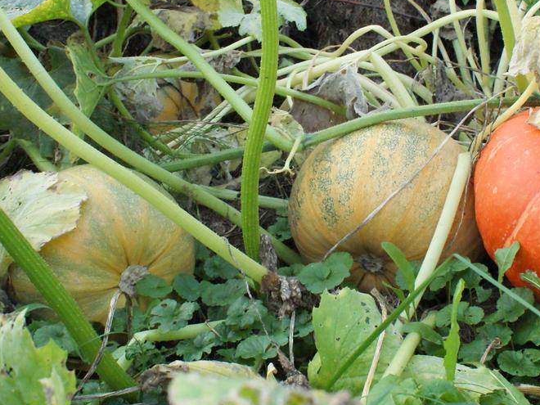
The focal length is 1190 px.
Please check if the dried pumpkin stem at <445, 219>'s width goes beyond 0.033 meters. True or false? False
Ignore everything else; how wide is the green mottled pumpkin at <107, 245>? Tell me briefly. Close to 0.20 meters.
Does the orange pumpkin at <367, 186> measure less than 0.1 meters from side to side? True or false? False
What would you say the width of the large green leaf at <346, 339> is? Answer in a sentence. I'd estimate 0.10 meters.
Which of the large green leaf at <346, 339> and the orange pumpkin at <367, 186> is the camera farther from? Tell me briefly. Looks like the orange pumpkin.
